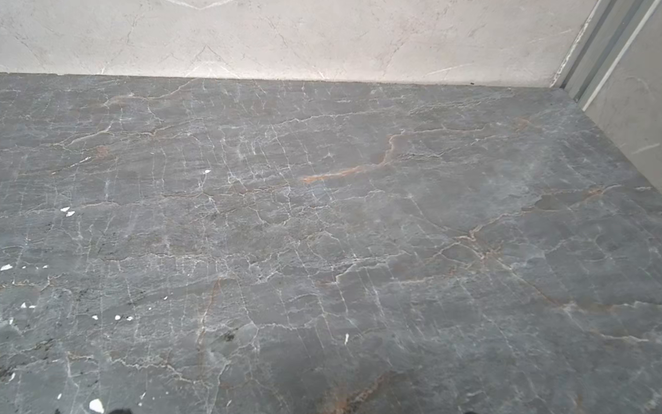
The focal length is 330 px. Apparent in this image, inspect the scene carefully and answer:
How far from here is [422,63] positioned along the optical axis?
0.424m

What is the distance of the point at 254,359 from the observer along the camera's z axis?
172 millimetres

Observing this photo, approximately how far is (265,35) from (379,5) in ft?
0.431

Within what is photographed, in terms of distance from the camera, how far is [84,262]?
0.665ft

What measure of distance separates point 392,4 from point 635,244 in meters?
0.304

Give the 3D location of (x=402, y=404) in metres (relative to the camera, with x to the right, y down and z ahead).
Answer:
(0.035, 0.094, 0.164)

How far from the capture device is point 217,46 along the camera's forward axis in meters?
0.398

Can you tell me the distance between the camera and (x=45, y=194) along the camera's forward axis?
9.46 inches

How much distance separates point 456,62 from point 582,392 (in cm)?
35.3

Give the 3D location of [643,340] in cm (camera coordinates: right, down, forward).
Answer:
(17.8, 7.3, 20.3)

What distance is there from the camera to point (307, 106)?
35.5 centimetres

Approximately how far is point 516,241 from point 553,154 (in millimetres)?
123

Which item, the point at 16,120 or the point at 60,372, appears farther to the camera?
the point at 16,120

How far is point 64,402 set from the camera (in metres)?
0.147

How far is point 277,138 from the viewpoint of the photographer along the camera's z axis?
1.020 ft

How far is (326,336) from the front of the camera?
0.606 feet

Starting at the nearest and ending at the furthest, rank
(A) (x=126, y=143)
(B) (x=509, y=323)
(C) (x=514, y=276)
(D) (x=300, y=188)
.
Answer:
(B) (x=509, y=323), (C) (x=514, y=276), (D) (x=300, y=188), (A) (x=126, y=143)

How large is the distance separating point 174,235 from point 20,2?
360 millimetres

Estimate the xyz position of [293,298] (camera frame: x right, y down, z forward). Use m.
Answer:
(-0.024, 0.054, 0.199)

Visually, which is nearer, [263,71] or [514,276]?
[514,276]

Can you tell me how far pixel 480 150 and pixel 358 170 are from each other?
0.120m

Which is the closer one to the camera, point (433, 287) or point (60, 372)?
point (60, 372)

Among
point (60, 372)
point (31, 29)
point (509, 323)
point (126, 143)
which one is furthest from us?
point (31, 29)
